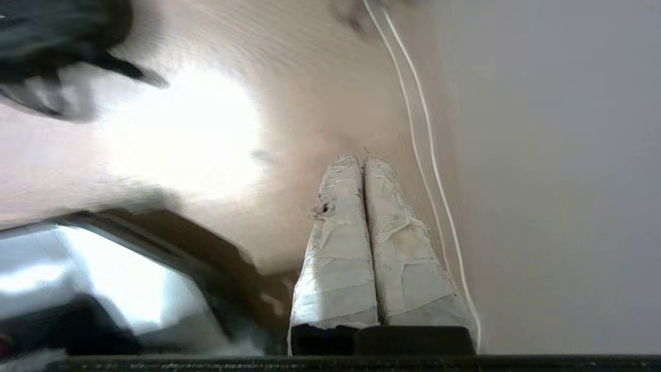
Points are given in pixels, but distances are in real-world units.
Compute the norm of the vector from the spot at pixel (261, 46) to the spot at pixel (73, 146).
roughly 400 mm

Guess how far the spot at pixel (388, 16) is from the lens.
roughly 686 mm

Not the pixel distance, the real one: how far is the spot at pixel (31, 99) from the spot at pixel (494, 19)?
roughly 832 mm

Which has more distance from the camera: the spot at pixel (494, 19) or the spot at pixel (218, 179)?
the spot at pixel (218, 179)

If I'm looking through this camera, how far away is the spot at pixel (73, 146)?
roughly 619 mm

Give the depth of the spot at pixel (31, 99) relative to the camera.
roughly 600 mm

